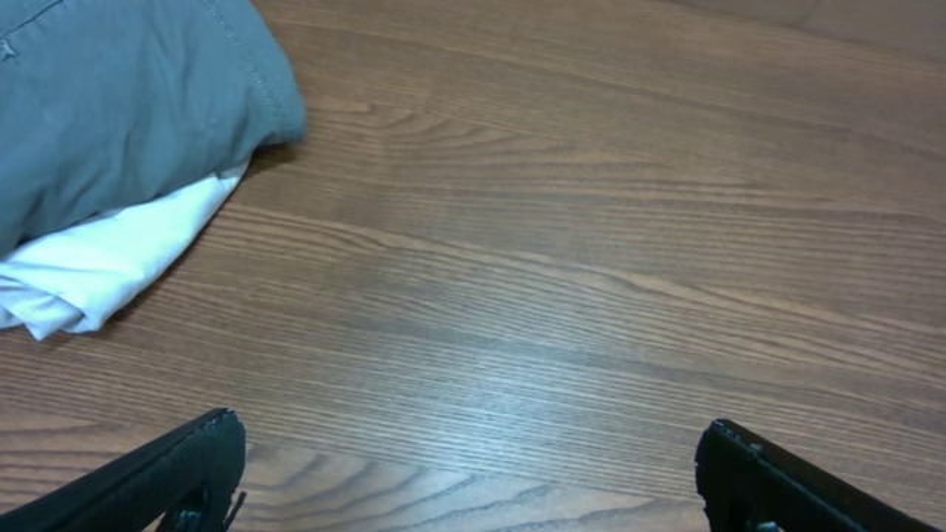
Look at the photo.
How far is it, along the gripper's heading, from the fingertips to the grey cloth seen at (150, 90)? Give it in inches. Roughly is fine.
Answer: The grey cloth seen at (150, 90): 9 in.
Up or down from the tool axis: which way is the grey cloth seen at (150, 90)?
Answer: In the gripper's own frame, the vertical direction toward the grey cloth seen at (150, 90) is up.
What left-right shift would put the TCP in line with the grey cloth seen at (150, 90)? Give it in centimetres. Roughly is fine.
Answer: 20 cm to the left to line up with the grey cloth seen at (150, 90).
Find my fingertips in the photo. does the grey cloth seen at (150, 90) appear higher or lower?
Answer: The grey cloth seen at (150, 90) is higher in the photo.
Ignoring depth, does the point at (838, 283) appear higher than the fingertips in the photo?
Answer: Yes.
